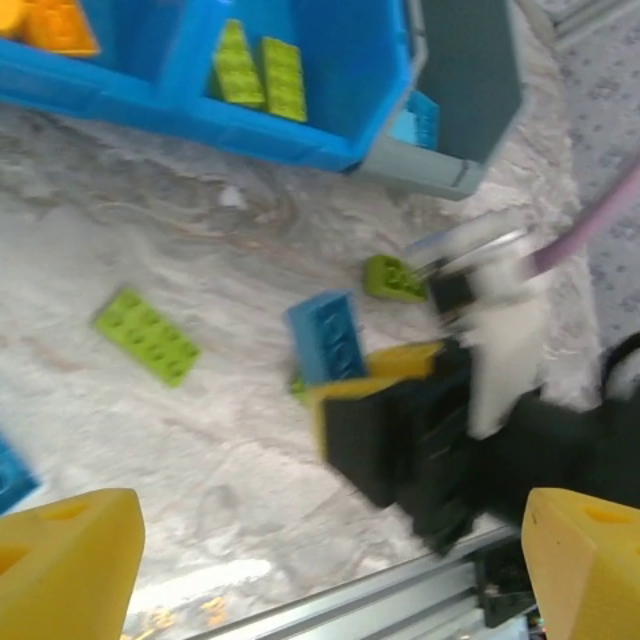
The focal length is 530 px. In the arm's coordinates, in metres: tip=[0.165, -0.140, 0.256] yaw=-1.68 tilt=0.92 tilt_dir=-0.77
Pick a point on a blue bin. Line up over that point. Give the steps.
Blue bin: pixel (148, 80)
Going straight down, the gripper lands at: (44, 467)
Offset right in the picture ≈ 0.018 m
Offset up in the picture ≈ 0.218 m
Picture right, in the arm's axes = (cos(yaw), sin(yaw)) = (cos(-1.68), sin(-1.68)) = (-0.109, -0.994)
Picture up, in the arm's axes = (-sin(yaw), cos(yaw)) = (0.994, -0.109)
Move = offset right × picture right + offset up × picture up = 0.018 × (-0.109, -0.994) + 0.218 × (0.994, -0.109) = (0.215, -0.042) m
New position = tip + move = (0.165, -0.140) + (0.215, -0.042) = (0.380, -0.182) m
Distance to move = √(0.215² + (-0.042)²) = 0.219 m
Lined up before moving (within 0.02 m)? 0.219 ≥ 0.02, so no
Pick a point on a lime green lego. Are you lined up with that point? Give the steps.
Lime green lego: pixel (130, 323)
Going straight down, the gripper lands at: (44, 467)
Offset right in the picture ≈ 0.035 m
Offset up in the picture ≈ 0.084 m
Picture right, in the arm's axes = (cos(yaw), sin(yaw)) = (cos(-1.68), sin(-1.68)) = (-0.109, -0.994)
Picture up, in the arm's axes = (-sin(yaw), cos(yaw)) = (0.994, -0.109)
Move = offset right × picture right + offset up × picture up = 0.035 × (-0.109, -0.994) + 0.084 × (0.994, -0.109) = (0.080, -0.044) m
New position = tip + move = (0.165, -0.140) + (0.080, -0.044) = (0.245, -0.184) m
Distance to move = √(0.080² + (-0.044)²) = 0.091 m
Lined up (within 0.02 m)? 0.091 ≥ 0.02, so no
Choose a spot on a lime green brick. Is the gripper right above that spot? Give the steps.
Lime green brick: pixel (388, 279)
Going straight down, the gripper lands at: (44, 467)
Offset right in the picture ≈ 0.246 m
Offset up in the picture ≈ 0.153 m
Picture right, in the arm's axes = (cos(yaw), sin(yaw)) = (cos(-1.68), sin(-1.68)) = (-0.109, -0.994)
Picture up, in the arm's axes = (-sin(yaw), cos(yaw)) = (0.994, -0.109)
Move = offset right × picture right + offset up × picture up = 0.246 × (-0.109, -0.994) + 0.153 × (0.994, -0.109) = (0.125, -0.261) m
New position = tip + move = (0.165, -0.140) + (0.125, -0.261) = (0.290, -0.401) m
Distance to move = √(0.125² + (-0.261)²) = 0.289 m
Lined up (within 0.02 m)? 0.289 ≥ 0.02, so no
